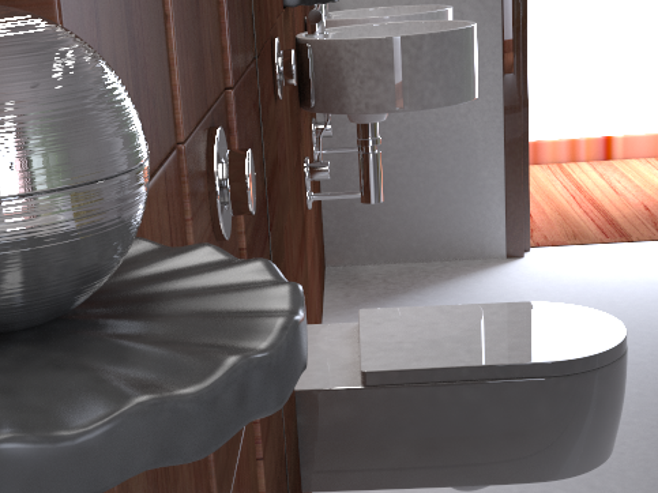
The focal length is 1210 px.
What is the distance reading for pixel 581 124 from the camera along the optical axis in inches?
57.9

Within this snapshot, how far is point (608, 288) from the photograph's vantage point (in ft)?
4.99

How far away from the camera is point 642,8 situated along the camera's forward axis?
1.44 meters

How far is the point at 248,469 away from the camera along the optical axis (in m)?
1.18

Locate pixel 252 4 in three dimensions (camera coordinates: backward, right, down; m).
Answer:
(-1.46, -0.09, -0.29)

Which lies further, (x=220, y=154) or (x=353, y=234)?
(x=353, y=234)

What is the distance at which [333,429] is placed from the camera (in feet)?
5.16

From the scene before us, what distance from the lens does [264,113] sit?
1.47 m

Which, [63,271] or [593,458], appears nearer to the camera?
[63,271]

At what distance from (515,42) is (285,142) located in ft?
0.97

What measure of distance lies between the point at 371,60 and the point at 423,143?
118 millimetres

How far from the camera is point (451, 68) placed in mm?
1456

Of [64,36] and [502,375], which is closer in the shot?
[64,36]

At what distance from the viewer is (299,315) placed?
0.38 meters

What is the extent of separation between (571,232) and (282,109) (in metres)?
0.38

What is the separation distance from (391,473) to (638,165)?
50 centimetres

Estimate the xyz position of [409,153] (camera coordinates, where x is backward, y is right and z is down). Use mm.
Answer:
(-1482, 97, -113)

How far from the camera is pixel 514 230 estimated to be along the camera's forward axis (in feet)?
4.93

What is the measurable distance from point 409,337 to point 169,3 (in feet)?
2.58

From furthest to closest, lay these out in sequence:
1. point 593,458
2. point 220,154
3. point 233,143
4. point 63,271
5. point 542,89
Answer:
point 593,458 > point 542,89 > point 233,143 > point 220,154 > point 63,271

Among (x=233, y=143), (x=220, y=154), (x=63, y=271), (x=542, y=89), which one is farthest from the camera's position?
(x=542, y=89)

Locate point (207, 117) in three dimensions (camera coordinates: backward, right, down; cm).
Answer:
(-101, -10, -11)

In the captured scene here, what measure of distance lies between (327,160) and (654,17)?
41cm
